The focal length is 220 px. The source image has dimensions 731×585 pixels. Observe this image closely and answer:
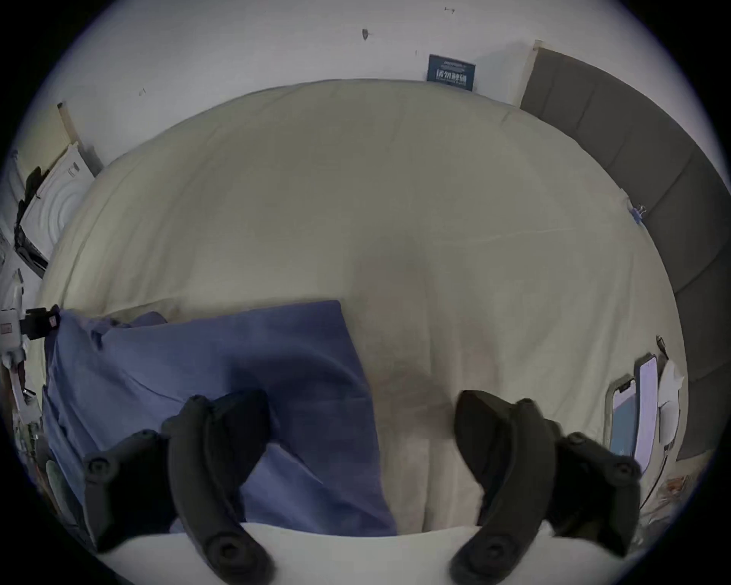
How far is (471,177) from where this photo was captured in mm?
174

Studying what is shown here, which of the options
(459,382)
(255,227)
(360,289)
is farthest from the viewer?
(255,227)

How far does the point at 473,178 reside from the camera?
17.4 cm

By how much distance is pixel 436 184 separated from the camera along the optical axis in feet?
0.546

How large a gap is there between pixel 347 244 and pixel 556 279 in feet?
0.536

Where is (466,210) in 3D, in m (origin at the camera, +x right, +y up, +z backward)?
(0.081, 0.066, -0.153)

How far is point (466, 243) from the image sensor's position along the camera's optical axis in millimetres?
139

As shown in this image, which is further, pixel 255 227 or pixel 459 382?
pixel 255 227

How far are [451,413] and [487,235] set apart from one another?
12.5 centimetres

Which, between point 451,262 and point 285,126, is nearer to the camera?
point 451,262

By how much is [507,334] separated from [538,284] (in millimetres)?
53

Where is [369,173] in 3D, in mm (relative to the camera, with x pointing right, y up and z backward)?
(4, 105, -172)

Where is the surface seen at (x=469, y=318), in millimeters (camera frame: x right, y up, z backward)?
(60, -15, -116)

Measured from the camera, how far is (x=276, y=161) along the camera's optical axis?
0.188 metres

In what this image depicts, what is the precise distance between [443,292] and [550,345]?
0.086 meters

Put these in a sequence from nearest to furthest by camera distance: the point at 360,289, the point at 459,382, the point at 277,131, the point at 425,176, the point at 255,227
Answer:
the point at 459,382 → the point at 360,289 → the point at 255,227 → the point at 425,176 → the point at 277,131

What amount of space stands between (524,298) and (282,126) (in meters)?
0.356

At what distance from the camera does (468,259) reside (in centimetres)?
13.3

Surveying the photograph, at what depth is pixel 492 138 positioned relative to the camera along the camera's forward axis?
22.6cm

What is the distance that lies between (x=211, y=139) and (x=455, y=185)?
0.404 meters

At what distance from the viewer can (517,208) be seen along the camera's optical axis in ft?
0.518

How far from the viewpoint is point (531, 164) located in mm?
200
